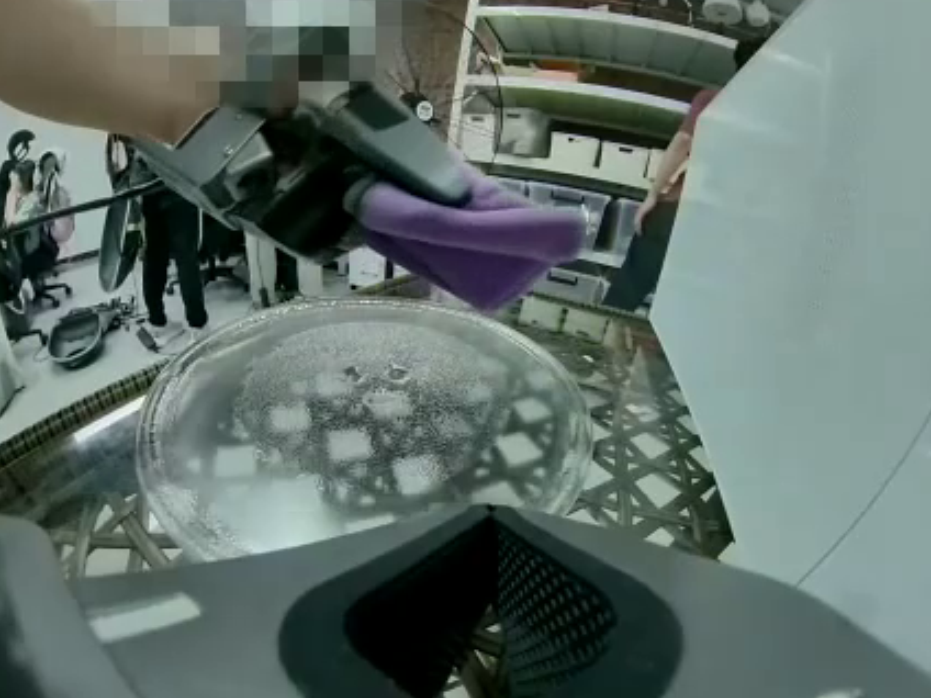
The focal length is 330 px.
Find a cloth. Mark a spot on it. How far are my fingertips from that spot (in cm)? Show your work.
Where the fingertips would meet: pixel (477, 502), depth ≈ 10.7 cm
Cloth: pixel (486, 249), depth ≈ 16.4 cm
Ahead = object depth − fingertip depth = 16.4 − 10.7 = 5.7 cm
Right of the fingertips ≈ 0.1 cm
Down from the fingertips ≈ -10.2 cm
Distance = √(ahead² + right² + down²) = √(5.7² + 0.1² + (-10.2)²) = 11.7 cm
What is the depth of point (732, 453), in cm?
12.7
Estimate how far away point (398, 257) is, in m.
0.19
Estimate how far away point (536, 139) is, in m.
1.55
